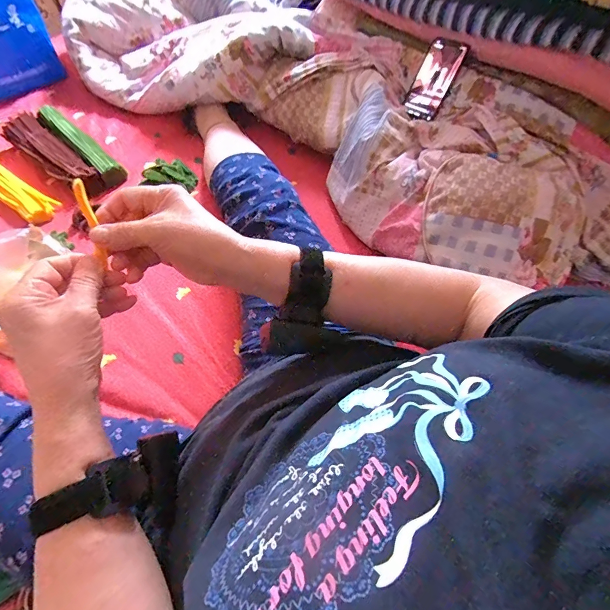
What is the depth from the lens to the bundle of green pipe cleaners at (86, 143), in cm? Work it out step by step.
Edges: (43, 106), (121, 184)
True size across the line of sight ≈ 24.0 cm
Size in pixels = √((121 - 43)² + (184 - 106)²) = 110 px
Focal length ≈ 370 px
Depth = focal length · true size / size in pixels = 370 · 24.0 / 110 = 80.7 cm
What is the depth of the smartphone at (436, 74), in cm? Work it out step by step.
Edges: (453, 40), (414, 119)
True size across the line of sight ≈ 15.9 cm
Size in pixels = √((453 - 414)² + (119 - 40)²) = 88 px
Depth = focal length · true size / size in pixels = 370 · 15.9 / 88 = 66.9 cm
